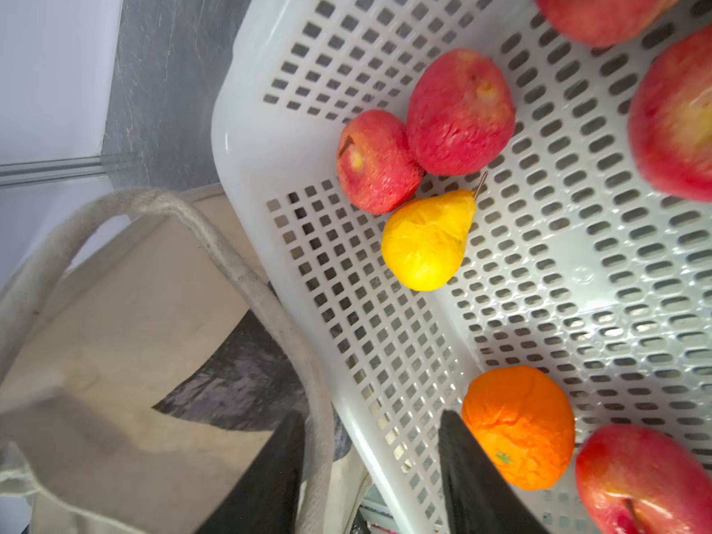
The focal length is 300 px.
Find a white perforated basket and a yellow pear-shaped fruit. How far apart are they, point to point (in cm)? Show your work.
White perforated basket: at (626, 288), depth ≈ 16.3 cm
Yellow pear-shaped fruit: at (424, 240), depth ≈ 17.1 cm
Gap in the image plane ≈ 11.1 cm
Depth gap = 17.1 - 16.3 = 0.8 cm
Total distance = √(gap in the image plane² + depth gap²) = √(11.1² + 0.8²) = 11.1 cm
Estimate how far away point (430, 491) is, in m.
0.196
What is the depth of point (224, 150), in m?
0.173
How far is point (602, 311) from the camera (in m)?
0.177
